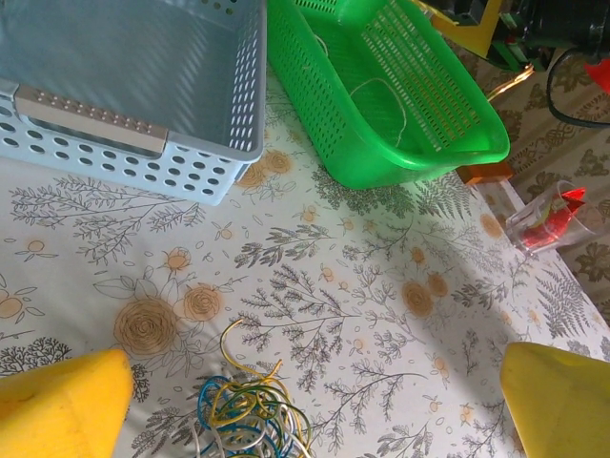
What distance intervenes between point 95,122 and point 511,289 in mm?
483

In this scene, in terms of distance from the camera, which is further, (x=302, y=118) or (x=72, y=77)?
(x=302, y=118)

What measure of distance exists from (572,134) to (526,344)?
0.662 m

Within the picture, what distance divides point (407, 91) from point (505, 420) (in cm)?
43.7

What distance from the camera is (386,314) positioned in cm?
35.5

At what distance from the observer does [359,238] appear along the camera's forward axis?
389mm

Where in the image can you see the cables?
[243,420]

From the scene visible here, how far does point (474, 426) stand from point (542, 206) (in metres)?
0.312

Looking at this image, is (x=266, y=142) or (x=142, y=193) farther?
(x=266, y=142)

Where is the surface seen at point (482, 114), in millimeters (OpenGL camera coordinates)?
(225, 149, -476)

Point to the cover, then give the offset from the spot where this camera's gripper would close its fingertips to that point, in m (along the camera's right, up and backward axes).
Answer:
[381,315], offset (0.068, -0.047, -0.258)

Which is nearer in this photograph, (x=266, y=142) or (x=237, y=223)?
(x=237, y=223)

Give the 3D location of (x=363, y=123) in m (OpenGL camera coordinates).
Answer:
(0.048, 0.091, -0.319)

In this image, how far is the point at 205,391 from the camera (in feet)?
0.808

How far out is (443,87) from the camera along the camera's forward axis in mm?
510

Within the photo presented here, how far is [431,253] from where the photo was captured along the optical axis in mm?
432

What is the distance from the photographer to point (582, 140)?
0.588 metres

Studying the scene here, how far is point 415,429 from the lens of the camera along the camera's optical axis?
308mm

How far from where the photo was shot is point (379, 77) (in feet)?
1.864
